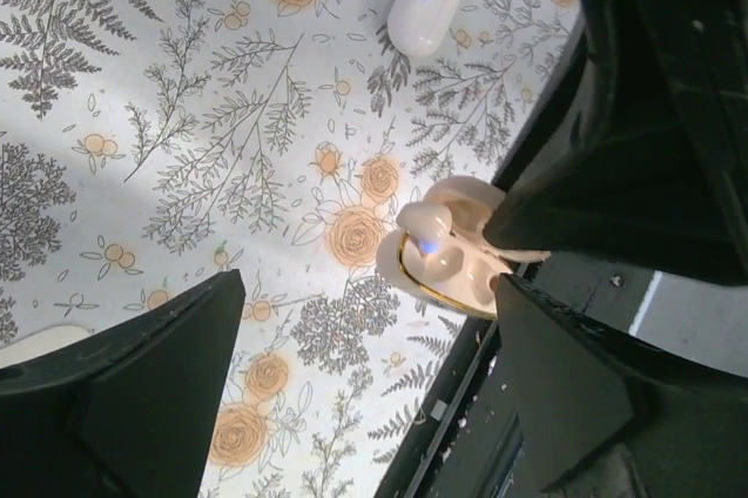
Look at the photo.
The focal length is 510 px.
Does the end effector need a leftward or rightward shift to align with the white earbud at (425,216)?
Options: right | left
right
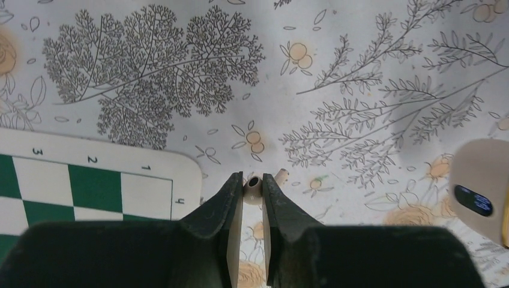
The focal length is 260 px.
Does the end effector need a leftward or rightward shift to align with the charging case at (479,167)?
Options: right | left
right
